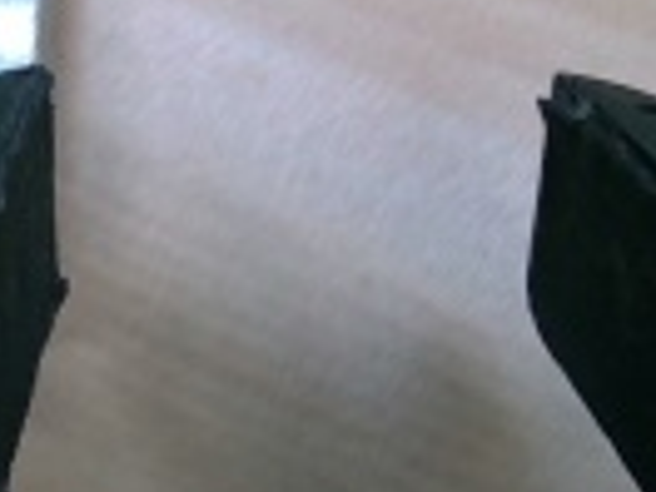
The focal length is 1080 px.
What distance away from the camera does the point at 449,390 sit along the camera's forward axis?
124 millimetres

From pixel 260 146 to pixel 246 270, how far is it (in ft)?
0.053

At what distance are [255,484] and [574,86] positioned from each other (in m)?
0.054

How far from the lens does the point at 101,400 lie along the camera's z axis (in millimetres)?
121

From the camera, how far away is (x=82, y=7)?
13.9 cm

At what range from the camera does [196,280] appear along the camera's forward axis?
0.126 meters

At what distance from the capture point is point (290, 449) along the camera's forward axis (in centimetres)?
12.0

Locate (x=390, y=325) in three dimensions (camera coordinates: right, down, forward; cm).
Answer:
(0.7, 0.9, 12.6)

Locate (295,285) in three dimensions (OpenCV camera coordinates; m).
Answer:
(-0.004, 0.004, 0.127)

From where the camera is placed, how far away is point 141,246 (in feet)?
0.418

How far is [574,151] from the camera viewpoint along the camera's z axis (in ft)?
0.294

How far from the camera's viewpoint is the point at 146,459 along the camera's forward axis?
119 mm

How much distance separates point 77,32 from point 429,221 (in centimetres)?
5.1

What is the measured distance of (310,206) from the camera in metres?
0.130

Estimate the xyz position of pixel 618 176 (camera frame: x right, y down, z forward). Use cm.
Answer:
(2.1, -0.5, 8.4)
